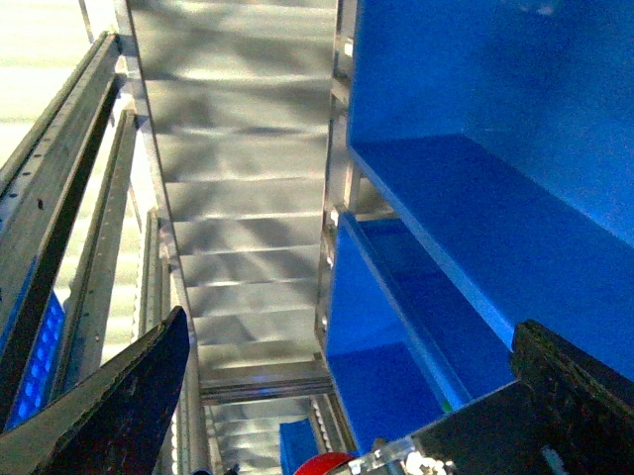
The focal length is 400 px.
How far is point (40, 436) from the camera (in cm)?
6.0
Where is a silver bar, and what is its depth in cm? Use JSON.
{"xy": [91, 292], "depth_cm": 48.0}
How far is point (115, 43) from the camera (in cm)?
80.7
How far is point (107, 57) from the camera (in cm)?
71.7
